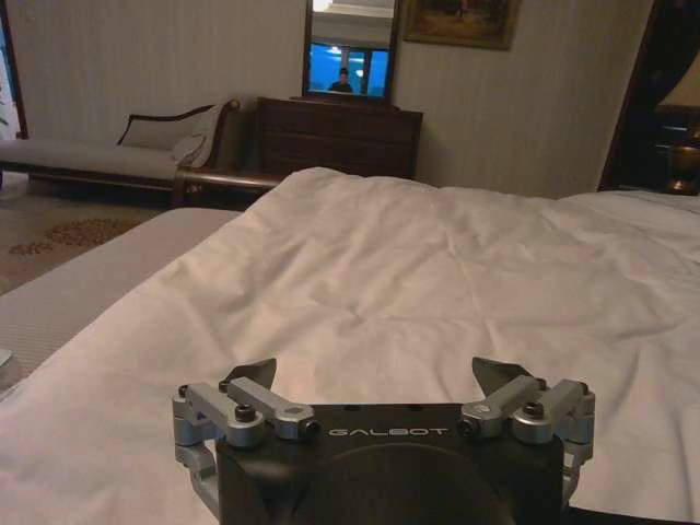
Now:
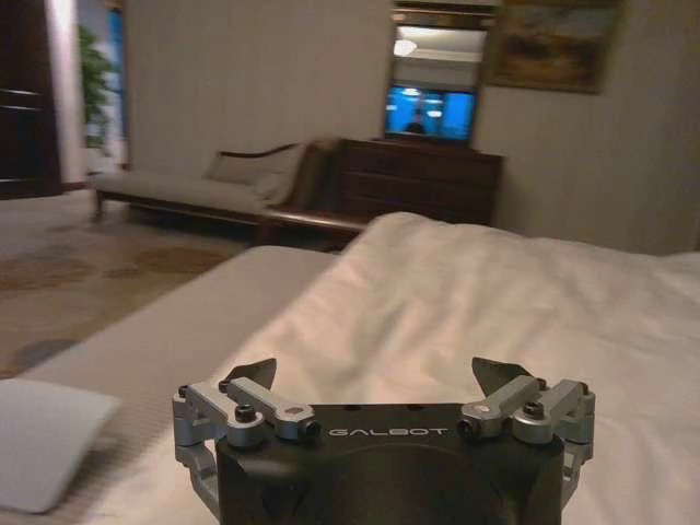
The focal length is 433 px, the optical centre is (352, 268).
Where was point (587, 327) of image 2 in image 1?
[468, 256]
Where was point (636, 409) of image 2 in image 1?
[489, 314]
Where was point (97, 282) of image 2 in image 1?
[1, 259]
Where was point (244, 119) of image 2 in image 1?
[155, 79]
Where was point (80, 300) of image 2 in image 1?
out of view
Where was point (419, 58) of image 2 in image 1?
[336, 14]
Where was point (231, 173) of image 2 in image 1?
[146, 138]
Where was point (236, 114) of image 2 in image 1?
[146, 73]
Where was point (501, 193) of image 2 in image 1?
[422, 149]
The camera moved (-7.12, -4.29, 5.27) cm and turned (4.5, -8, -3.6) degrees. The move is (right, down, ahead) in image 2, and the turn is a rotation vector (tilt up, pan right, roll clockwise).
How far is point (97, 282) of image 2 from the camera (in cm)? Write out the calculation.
Match in image 1: (1, 259)
Lens distortion: small
With the camera's turn undone = (1, 259) rotated by (-4.5, 8, 3.6) degrees = (92, 274)
Disparity in y = 274 - 282 = -8 px, too small to triangulate
Depth by eye ≈ 222.4 cm
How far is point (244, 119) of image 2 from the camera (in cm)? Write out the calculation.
Match in image 1: (155, 79)
Lens distortion: small
With the camera's turn undone = (155, 79) rotated by (-4.5, 8, 3.6) degrees = (239, 117)
Disparity in x = 239 - 244 = -5 px, too small to triangulate
Depth by eye ≈ 363.8 cm
